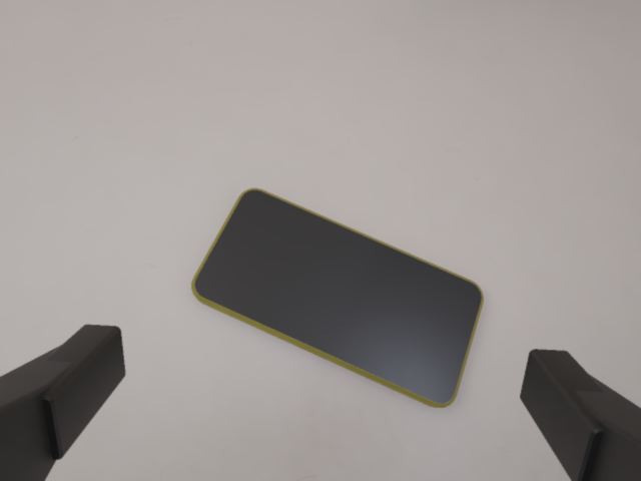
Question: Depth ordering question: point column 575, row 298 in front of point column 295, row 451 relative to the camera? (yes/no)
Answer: no

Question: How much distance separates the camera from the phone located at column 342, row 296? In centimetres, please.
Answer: 22.1 cm

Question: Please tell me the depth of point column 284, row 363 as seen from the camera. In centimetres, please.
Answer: 21.5 cm

